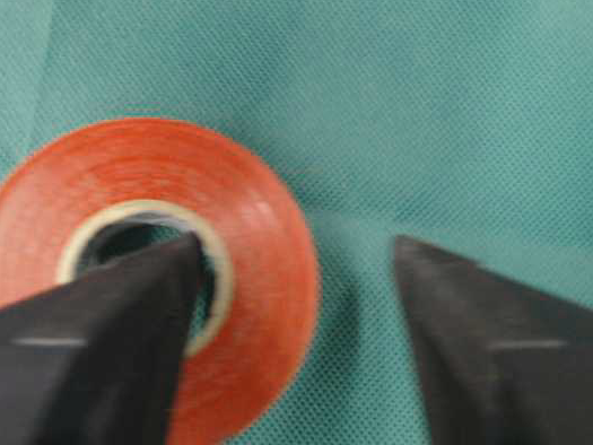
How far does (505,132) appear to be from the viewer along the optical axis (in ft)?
0.648

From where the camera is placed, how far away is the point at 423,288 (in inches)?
5.00

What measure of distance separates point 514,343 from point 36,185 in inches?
3.67

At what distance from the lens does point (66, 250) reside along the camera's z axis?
0.139 m

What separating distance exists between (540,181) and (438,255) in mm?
83

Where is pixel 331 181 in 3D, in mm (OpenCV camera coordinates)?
(9, -11, 187)

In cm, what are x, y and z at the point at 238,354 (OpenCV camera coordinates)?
(-1.1, 2.6, 14.5)

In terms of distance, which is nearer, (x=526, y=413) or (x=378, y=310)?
(x=526, y=413)

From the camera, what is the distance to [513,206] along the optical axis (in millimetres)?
193

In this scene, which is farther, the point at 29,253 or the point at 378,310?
the point at 378,310

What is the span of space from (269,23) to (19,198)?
0.082 metres

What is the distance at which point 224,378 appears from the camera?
0.144 meters

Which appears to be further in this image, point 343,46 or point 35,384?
point 343,46

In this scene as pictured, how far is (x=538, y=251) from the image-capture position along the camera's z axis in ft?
0.628

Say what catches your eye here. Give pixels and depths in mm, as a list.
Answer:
- red tape roll (262,267): 148 mm

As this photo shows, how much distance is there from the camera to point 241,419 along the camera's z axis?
0.143 meters

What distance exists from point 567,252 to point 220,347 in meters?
0.100

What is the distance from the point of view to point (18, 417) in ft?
0.258
